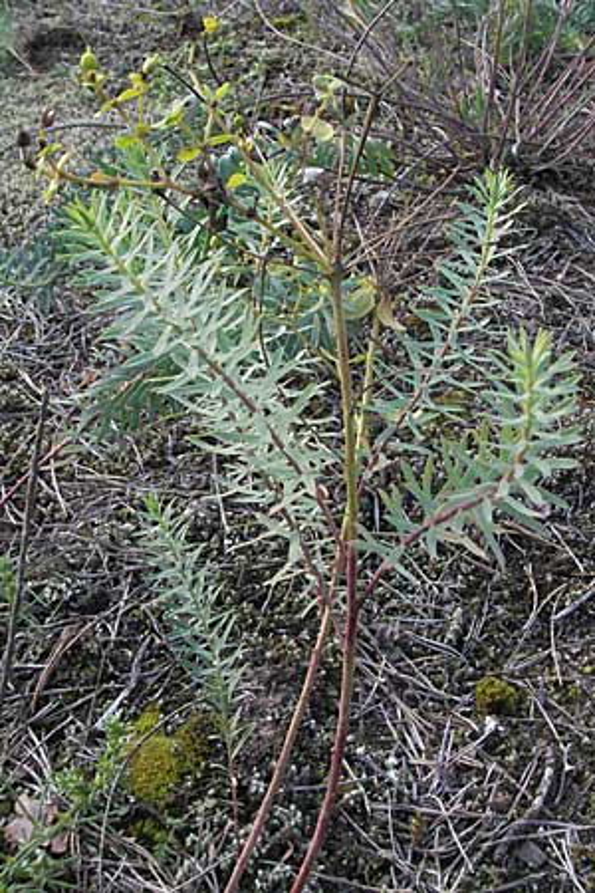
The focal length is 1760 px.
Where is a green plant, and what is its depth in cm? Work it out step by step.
Pixel: (195, 643)
Edge pixels: (171, 509), (235, 810)
Apparent span = sqrt((235 - 171)^2 + (810 - 509)^2) = 308 px
Physical span: about 16.0 cm
Distance = focal length * physical span / apparent span = 1760 * 16.0 / 308 = 91.4 cm
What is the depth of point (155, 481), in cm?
111.5
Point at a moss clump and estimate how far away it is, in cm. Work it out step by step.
Pixel: (165, 757)
Edge pixels: (135, 796), (197, 715)
Apparent span = sqrt((197 - 135)^2 + (796 - 715)^2) = 102 px
Physical span: about 5.5 cm
Distance = focal length * physical span / apparent span = 1760 * 5.5 / 102 = 94.9 cm
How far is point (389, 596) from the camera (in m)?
1.034
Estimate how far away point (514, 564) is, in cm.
104.9
